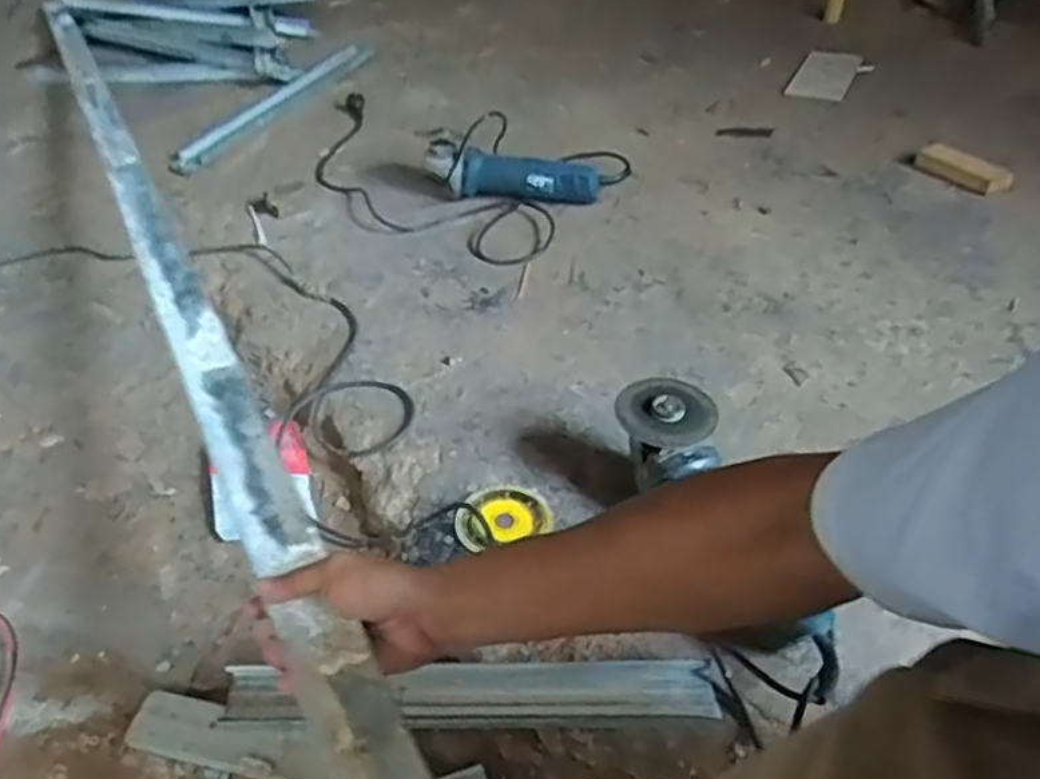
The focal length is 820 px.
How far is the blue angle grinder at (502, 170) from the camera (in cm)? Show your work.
Endpoints: (426, 160), (600, 196)
Actual span: about 26.9 cm
Span in pixels = sqrt((600 - 426)^2 + (196 - 160)^2) = 178 px
Depth = focal length * actual span / span in pixels = 820 * 26.9 / 178 = 123.9 cm
